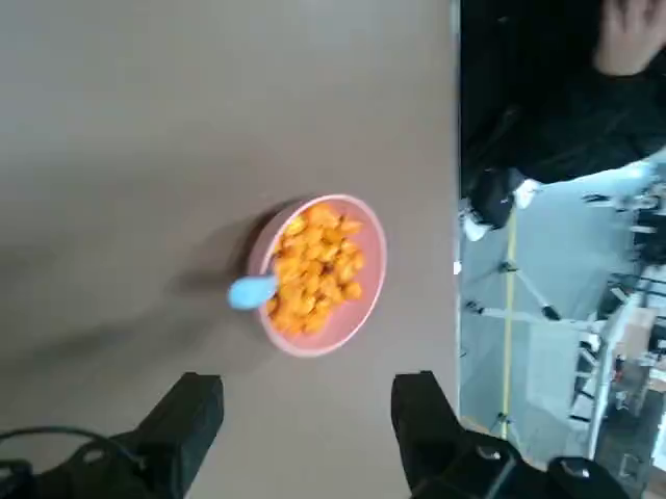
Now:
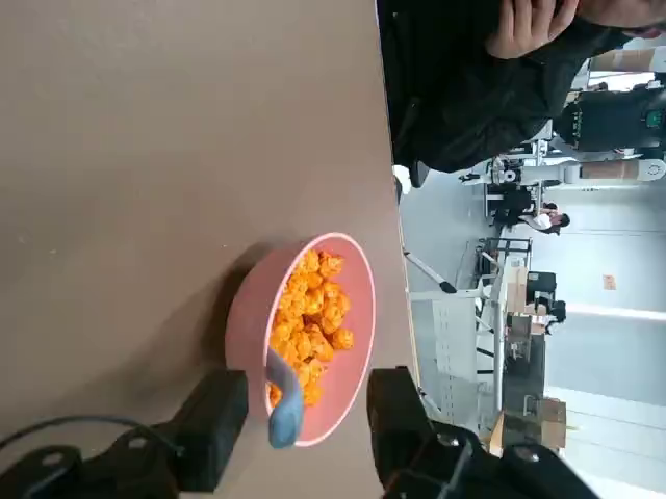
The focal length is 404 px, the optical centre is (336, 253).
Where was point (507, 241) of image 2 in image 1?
[649, 282]
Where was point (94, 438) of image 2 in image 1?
[150, 294]
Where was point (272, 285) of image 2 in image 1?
[281, 222]
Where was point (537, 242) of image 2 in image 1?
out of view
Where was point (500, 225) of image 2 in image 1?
[646, 262]
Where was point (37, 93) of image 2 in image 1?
[151, 74]
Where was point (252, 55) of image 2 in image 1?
[311, 55]
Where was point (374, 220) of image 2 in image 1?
[423, 208]
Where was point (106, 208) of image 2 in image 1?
[181, 150]
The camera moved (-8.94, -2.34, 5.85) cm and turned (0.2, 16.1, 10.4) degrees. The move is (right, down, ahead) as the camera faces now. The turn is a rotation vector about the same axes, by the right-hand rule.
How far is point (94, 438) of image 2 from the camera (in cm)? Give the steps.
Same point in image 1: (150, 294)
Lens distortion: small
Corrected for the turn = (150, 294) rotated by (-0.2, -16.1, -10.4) degrees = (1, 355)
Disparity in x = 1 − 94 = -93 px
Pixels from centre = 1 − 336 = -335 px
Depth = (focal length × move right − pixels from centre × move ahead) ÷ disparity = (404 × (-8.94) − (-335) × 5.85) ÷ (-93) = (-3611.76 − (-1959.75)) ÷ (-93) = -1652.01 ÷ (-93) = 17.8 cm
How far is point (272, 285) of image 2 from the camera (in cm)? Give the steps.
Same point in image 1: (281, 222)
Lens distortion: small
Corrected for the turn = (281, 222) rotated by (-0.2, -16.1, -10.4) degrees = (153, 243)
Disparity in x = 153 − 272 = -119 px
Pixels from centre = 153 − 336 = -183 px
Depth = (focal length × move right − pixels from centre × move ahead) ÷ disparity = (404 × (-8.94) − (-183) × 5.85) ÷ (-119) = (-3611.76 − (-1070.55)) ÷ (-119) = -2541.21 ÷ (-119) = 21.4 cm
